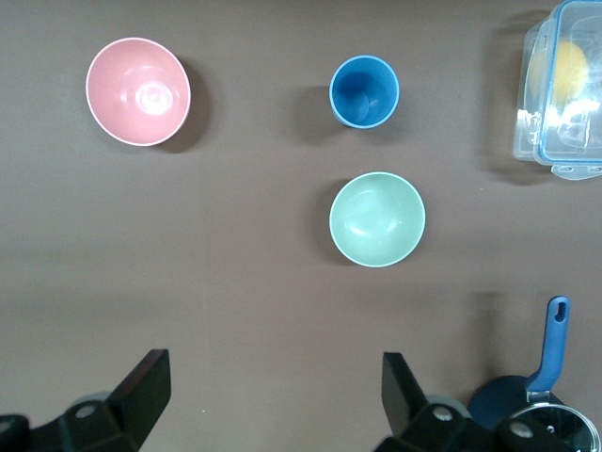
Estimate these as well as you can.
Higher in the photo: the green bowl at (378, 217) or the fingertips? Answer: the green bowl at (378, 217)
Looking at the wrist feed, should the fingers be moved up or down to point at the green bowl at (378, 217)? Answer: up
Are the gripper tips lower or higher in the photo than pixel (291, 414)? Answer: higher
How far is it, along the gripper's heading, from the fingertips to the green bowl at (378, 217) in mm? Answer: 402
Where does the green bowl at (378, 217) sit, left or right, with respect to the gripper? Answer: right
